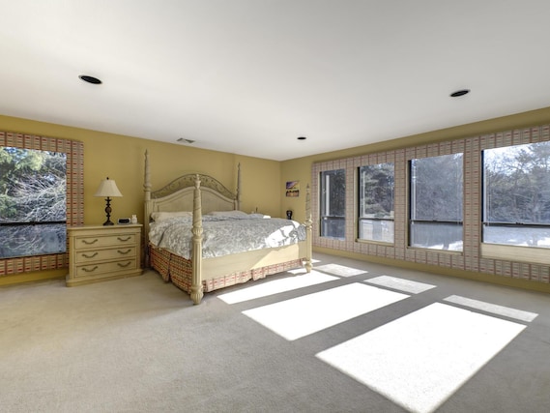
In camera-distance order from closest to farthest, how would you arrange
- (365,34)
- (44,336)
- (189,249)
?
1. (365,34)
2. (44,336)
3. (189,249)

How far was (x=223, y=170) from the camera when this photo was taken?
591cm

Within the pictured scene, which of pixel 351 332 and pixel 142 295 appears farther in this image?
pixel 142 295

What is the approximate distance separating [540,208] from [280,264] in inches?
145

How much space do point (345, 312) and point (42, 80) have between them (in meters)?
3.90

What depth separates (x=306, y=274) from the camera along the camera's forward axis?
13.6ft

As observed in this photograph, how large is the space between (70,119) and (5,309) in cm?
259

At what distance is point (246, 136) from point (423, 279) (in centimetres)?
375

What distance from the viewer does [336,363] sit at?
5.99 ft

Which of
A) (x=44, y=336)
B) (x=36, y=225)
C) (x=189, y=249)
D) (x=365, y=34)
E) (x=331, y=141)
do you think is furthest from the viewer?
(x=331, y=141)

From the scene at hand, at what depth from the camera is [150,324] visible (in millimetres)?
2434

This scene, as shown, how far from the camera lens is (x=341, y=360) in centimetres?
186

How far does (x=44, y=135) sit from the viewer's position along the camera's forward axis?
154 inches

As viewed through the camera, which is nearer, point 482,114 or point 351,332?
point 351,332

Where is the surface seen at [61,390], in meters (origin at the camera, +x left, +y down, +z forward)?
(1.28, 1.11, 1.56)

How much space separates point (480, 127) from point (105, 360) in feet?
17.4

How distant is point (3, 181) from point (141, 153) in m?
1.87

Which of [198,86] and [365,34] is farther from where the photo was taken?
[198,86]

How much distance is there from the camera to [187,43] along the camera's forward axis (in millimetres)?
1996

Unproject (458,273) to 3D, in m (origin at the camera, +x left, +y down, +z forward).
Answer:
(-2.91, 1.06, 4.03)

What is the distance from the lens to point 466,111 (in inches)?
135

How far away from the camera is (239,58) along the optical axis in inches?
86.6

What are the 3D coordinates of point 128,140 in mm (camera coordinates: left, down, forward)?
(2638, -1181, 4663)
